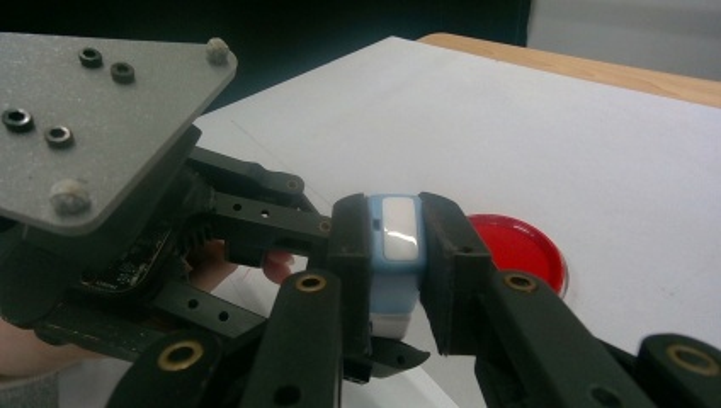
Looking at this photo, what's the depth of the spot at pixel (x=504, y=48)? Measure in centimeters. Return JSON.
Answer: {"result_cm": 52.1}
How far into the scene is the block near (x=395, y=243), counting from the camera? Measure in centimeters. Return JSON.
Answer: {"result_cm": 8.8}
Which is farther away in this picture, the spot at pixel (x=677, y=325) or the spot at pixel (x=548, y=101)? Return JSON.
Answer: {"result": "spot at pixel (x=548, y=101)"}
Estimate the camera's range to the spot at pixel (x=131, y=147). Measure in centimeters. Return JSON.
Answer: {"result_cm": 7.3}
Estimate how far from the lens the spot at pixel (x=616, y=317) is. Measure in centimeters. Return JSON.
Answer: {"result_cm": 18.7}
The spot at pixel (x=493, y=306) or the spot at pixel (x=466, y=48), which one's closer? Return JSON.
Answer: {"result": "spot at pixel (x=493, y=306)"}
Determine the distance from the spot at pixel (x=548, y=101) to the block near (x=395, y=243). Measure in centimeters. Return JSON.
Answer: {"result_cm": 34.0}
